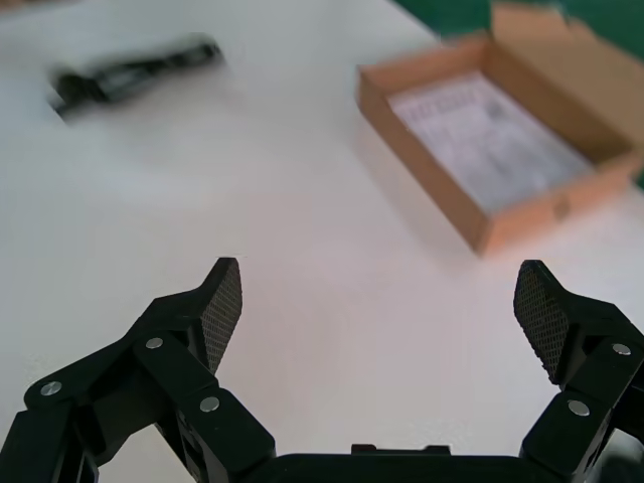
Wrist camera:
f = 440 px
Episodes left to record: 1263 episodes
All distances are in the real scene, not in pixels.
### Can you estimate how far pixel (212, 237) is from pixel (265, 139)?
About 6.3 in.

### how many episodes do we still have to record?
There are 1263 episodes left to record.

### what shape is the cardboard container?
It's a shallow rectangular box.

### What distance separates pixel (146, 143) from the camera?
Around 20.9 in.

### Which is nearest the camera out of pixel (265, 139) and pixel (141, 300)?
Pixel (141, 300) is nearer.

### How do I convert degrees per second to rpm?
Divide the degrees per second by 6 to get rpm.

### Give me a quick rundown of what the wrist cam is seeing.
A black two-finger gripper is open over a white tabletop. An open cardboard box with a printed sheet inside sits at the upper right, and a blurry dark object that looks like a bundled cable lies at the upper left.

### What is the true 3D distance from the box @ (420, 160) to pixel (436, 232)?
Looks like 3.3 in.

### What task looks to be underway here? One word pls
Packing

